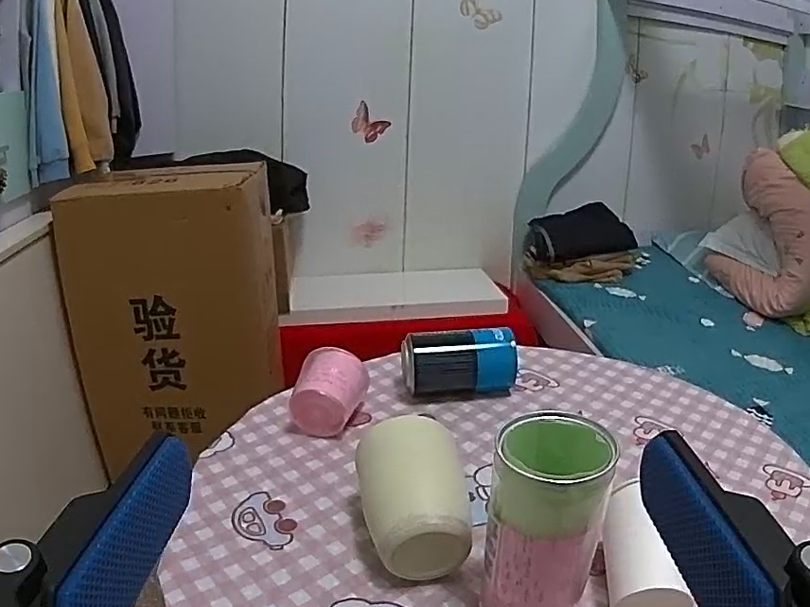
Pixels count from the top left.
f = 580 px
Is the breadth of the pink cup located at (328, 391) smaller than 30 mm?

No.

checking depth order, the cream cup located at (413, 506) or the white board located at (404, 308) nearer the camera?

Going with the cream cup.

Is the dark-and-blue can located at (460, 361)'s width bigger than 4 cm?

Yes.

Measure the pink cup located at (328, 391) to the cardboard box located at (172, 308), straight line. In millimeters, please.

About 753 mm.

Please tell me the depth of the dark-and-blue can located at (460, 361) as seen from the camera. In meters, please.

Close to 0.575 m.

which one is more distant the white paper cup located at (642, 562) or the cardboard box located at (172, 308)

The cardboard box, by depth.

